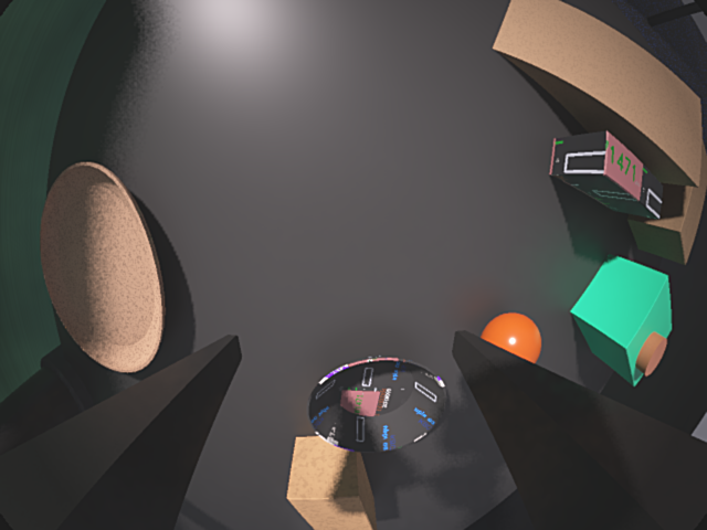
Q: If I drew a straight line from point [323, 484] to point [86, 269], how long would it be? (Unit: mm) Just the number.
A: 229
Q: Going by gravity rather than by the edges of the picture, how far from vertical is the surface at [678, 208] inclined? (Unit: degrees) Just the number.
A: 0
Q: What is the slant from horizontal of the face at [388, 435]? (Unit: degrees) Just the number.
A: 57
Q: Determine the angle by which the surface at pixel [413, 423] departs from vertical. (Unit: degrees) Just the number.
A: 33
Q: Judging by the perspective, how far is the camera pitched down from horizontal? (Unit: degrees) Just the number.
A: 75
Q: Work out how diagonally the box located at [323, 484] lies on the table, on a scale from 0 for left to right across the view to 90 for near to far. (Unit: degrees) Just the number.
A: 81
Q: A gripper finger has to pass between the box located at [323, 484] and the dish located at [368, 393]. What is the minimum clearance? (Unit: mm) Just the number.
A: 7
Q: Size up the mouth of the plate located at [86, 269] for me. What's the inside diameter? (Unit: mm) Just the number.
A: 151
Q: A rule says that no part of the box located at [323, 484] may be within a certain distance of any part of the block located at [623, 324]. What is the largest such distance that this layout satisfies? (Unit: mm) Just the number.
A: 191
